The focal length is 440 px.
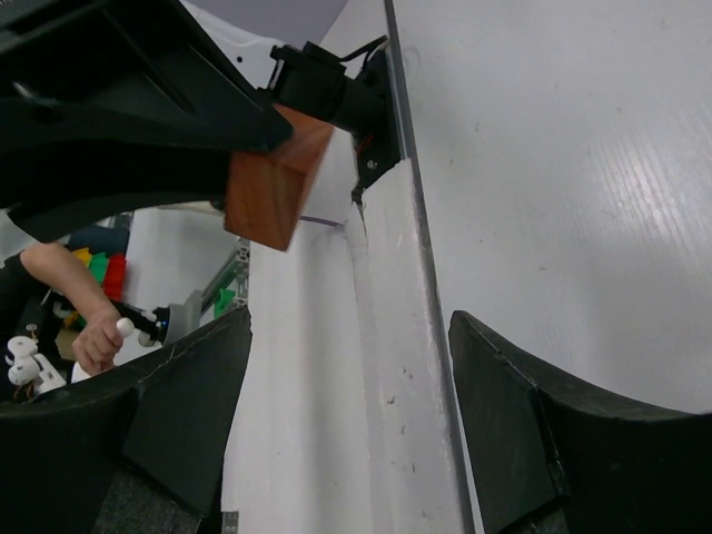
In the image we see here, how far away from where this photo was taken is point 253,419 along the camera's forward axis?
0.74 meters

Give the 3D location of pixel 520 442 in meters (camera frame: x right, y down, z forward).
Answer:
(0.028, 0.033, 0.080)

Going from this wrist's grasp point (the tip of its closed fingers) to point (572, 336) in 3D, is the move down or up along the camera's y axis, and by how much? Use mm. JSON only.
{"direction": "down", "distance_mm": 30}

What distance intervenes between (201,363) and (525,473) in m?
0.07

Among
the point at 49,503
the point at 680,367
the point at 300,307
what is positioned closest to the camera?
the point at 49,503

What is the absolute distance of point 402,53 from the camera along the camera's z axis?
56.1cm

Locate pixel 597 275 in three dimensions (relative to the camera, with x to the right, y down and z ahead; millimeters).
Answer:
(154, 7, 288)

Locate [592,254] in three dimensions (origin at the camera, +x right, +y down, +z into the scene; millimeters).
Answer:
(154, -7, 294)

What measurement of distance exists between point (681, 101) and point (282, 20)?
2.264 feet

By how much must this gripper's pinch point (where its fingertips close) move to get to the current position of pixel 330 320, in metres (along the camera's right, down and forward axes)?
(-0.040, 0.057, 0.437)

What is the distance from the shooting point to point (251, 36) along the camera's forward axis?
463 millimetres

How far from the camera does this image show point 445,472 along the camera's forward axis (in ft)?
1.17

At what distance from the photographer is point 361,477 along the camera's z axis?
18.07 inches

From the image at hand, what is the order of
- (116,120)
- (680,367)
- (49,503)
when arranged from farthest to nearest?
(680,367), (116,120), (49,503)

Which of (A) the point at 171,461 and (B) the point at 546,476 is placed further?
(A) the point at 171,461

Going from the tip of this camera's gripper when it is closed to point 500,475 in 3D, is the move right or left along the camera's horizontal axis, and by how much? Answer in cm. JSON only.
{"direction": "right", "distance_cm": 3.4}

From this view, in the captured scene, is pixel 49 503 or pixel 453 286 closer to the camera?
pixel 49 503

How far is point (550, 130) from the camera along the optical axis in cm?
34.3

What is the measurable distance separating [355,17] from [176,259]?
1.78m

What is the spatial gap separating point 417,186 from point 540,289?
7.93 inches

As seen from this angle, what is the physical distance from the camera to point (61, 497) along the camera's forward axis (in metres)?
0.06

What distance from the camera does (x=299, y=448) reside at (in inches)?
23.16

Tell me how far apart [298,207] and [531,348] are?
0.23 metres

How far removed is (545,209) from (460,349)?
23.9 centimetres

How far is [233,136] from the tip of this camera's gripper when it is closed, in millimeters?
76

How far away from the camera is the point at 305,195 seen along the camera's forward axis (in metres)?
0.17

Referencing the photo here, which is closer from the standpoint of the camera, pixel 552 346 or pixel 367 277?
pixel 552 346
